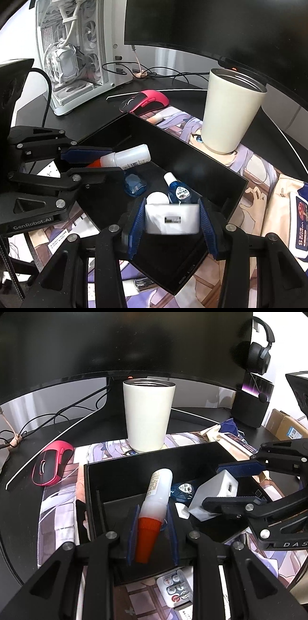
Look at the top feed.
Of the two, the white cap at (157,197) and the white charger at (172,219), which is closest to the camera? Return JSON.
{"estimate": "white charger"}
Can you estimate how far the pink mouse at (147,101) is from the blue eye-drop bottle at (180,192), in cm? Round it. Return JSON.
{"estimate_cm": 21}
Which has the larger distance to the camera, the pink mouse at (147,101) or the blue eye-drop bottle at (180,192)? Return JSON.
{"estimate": "pink mouse"}
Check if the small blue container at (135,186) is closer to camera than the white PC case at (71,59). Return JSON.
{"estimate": true}
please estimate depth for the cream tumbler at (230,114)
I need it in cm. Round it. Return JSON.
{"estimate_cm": 16}
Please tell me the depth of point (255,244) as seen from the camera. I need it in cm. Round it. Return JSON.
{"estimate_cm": 6}
